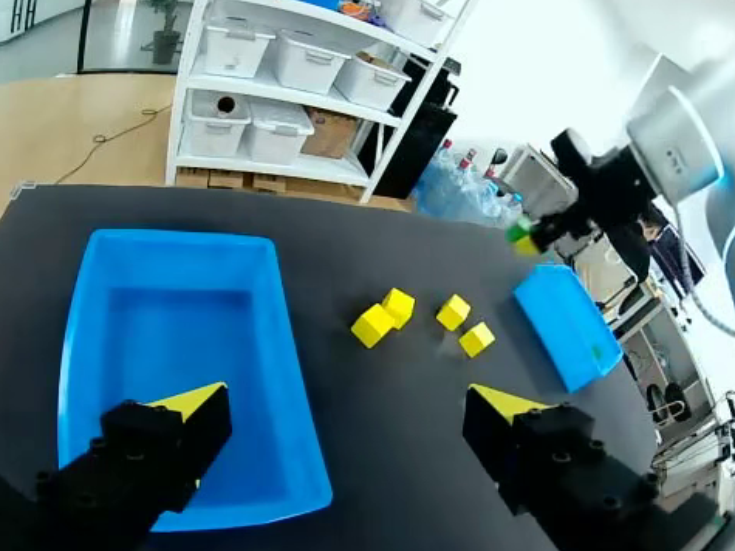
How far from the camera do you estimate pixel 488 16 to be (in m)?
1.513

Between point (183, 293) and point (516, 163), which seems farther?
point (516, 163)

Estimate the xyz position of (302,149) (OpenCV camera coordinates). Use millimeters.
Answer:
(-343, -678, 1635)

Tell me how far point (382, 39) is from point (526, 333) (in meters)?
1.304

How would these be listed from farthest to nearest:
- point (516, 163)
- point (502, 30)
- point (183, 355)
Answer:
point (516, 163) > point (502, 30) > point (183, 355)

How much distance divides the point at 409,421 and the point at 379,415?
0.111ft

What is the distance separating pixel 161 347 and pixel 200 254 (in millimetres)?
90

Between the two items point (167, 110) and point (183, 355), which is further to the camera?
point (167, 110)

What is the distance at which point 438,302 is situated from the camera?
1.471 feet

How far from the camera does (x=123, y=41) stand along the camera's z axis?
1598 mm

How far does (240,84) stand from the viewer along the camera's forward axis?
1091mm

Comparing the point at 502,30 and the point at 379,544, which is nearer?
the point at 379,544

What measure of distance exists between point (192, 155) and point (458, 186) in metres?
1.436

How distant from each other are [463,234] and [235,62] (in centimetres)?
116.3

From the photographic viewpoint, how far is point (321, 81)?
125.4 centimetres

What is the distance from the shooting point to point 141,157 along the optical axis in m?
1.305

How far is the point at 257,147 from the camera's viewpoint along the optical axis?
139.2 centimetres

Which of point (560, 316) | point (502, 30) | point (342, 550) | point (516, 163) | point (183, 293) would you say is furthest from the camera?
point (516, 163)

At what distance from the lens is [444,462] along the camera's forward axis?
290mm

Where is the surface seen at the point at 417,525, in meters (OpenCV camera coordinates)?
(0.050, 0.229, 0.232)

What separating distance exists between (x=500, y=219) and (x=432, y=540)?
183.0cm

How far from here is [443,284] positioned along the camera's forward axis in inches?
18.95

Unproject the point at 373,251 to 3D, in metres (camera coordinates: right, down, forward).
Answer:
(0.009, -0.034, 0.457)
